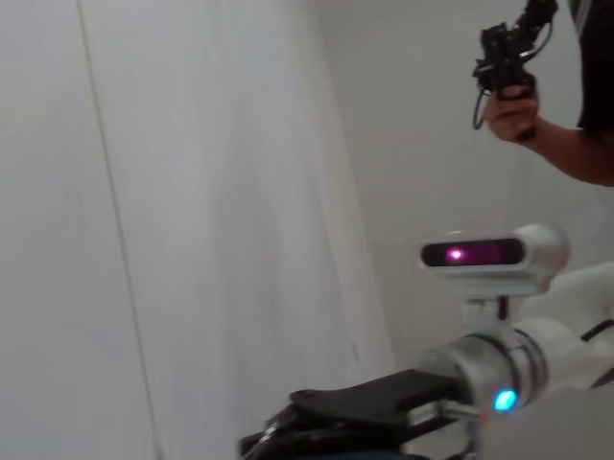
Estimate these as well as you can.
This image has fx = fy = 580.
Is pixel (335,215) at less than 3m from the camera? (Y/N) -> Y
From where this photo was taken, how far away is pixel (514,154) in meters? -> 1.49m
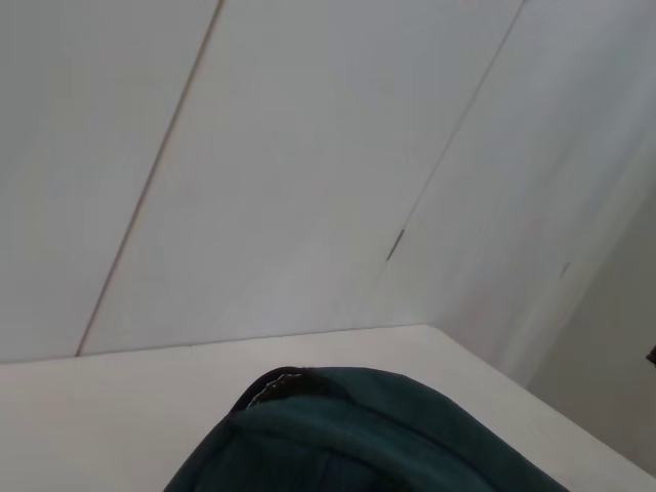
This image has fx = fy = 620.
Is pixel (78,75) at less than 0.2m from the camera? (Y/N) -> N
From where this photo was taken, how far away is pixel (333,210) in meters? -> 0.62m
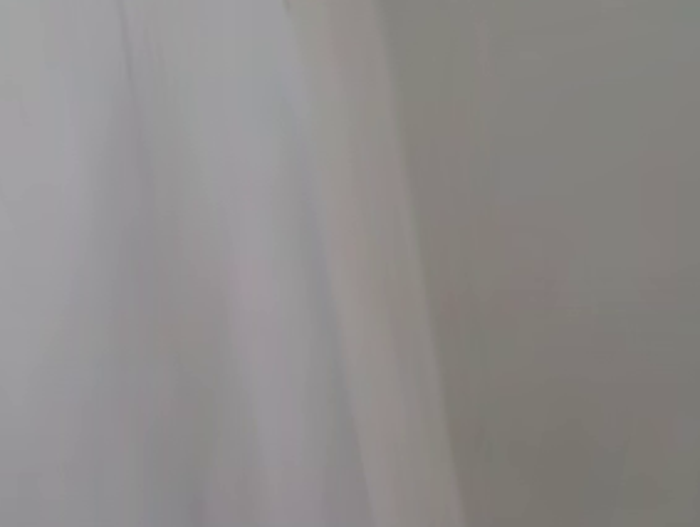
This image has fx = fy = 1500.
Is pixel (216,332) at less than 0.5m from the camera? (Y/N) -> N
From where this photo was taken, how far away is pixel (305,43) in meters? -> 1.35m
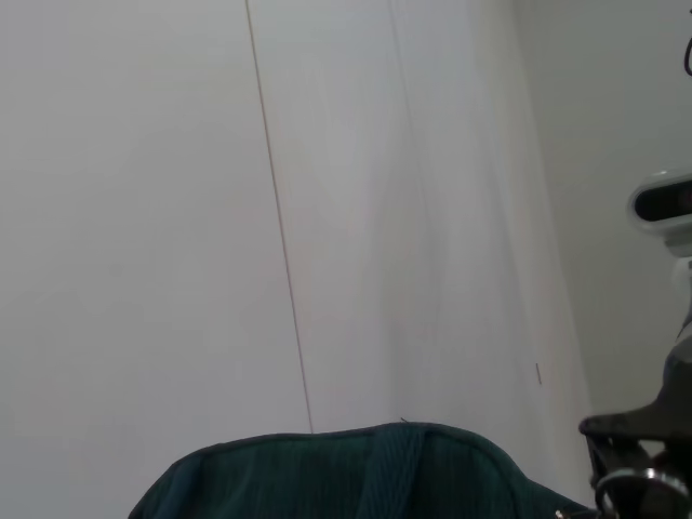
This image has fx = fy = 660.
Is pixel (119,44) at less than 0.2m from the camera? (Y/N) -> N
From where this photo was taken, how far away is pixel (444,29) in meters? -> 1.20m
